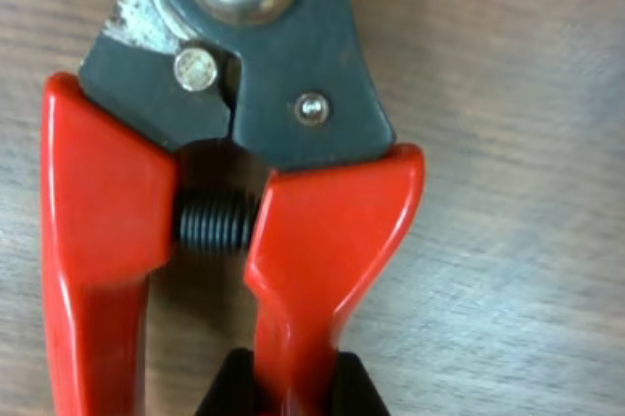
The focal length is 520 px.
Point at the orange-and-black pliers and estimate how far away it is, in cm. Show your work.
Position in the image: (226, 58)
Endpoints: (41, 185), (422, 185)
Span in pixels = 422 - 41 = 381 px
Physical span ~ 5.0 cm
Distance from the camera = focal length * physical span / span in pixels = 520 * 5.0 / 381 = 6.8 cm
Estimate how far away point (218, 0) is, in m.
0.062
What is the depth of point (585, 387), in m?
0.113
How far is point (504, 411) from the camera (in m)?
0.115
